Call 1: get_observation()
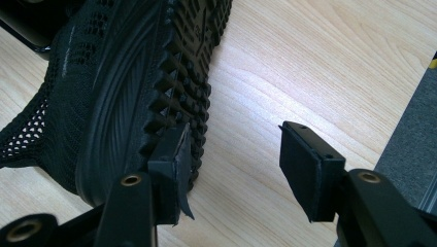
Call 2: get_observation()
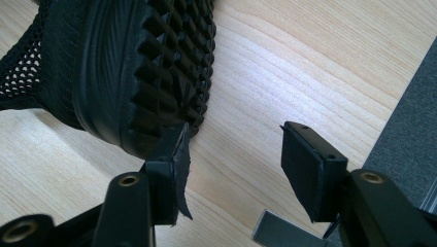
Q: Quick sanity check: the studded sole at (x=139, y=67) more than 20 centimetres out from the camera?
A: No.
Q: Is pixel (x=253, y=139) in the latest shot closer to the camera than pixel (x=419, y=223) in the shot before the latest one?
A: No.
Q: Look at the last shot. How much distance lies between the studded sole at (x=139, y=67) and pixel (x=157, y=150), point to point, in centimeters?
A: 3.1
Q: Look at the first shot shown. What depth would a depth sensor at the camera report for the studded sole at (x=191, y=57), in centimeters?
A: 12.8
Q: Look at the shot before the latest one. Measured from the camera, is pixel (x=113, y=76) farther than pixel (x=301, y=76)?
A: No.
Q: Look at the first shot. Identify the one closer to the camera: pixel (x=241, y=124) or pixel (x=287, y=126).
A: pixel (x=287, y=126)
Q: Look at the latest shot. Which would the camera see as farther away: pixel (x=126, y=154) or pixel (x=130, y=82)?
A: pixel (x=126, y=154)
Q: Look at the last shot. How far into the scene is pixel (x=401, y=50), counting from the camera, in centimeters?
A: 18.0
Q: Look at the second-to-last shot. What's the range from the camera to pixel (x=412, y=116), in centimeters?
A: 88.5
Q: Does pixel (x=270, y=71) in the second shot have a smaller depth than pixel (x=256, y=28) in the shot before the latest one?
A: Yes.
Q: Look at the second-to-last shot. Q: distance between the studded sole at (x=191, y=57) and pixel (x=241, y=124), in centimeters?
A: 7.6
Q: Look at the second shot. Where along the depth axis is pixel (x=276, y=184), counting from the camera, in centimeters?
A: 15.7
